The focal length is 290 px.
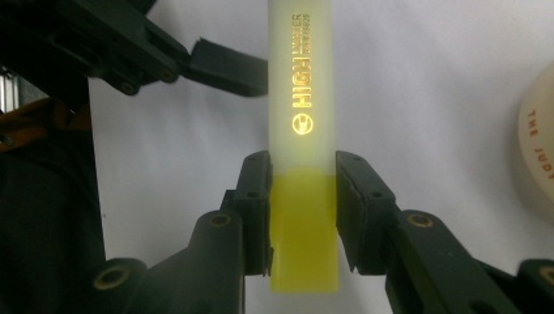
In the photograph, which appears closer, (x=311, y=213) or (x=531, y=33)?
(x=311, y=213)

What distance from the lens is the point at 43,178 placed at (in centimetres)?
26.5

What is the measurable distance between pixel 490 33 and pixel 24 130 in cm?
45.6

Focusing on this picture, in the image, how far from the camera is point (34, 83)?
0.400m

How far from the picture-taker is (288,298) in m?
0.144

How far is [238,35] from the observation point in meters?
0.194

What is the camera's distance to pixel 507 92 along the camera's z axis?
0.151 meters

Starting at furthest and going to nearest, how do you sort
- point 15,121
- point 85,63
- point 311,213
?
point 15,121, point 85,63, point 311,213

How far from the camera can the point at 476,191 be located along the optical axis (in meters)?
0.141

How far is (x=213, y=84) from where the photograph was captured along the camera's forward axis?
13.0cm

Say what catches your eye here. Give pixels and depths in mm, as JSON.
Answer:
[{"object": "yellow highlighter", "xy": [301, 98], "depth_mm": 86}]

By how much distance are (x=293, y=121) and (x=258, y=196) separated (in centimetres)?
2.7

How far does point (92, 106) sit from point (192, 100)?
0.262ft

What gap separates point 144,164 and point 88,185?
0.150 meters

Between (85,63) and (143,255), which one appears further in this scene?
(143,255)

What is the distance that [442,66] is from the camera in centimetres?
16.2

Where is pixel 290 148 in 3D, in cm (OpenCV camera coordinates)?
(0.4, -0.2, 8.5)

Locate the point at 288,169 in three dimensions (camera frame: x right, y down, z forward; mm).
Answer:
(3, 4, 85)
